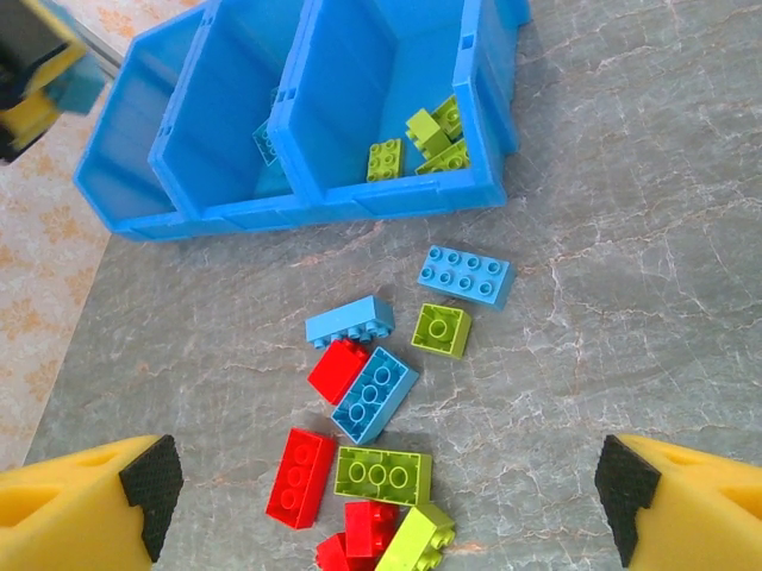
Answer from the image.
[request] Need to know: does aligning with the bins near column 357, row 205 require a leftward move of the jaws?
[reply] yes
[request] What is the distance between the camera and the bins near column 357, row 205 in metres? Reply in plain English.
[reply] The z-distance from the camera to the bins near column 357, row 205 is 0.370 m.
[request] The loose legos near column 373, row 395 — how far ahead of the fingertips along the approach axis in metres? Reply in plain English.
[reply] The remaining forward travel before the fingers are even with the loose legos near column 373, row 395 is 0.203 m.
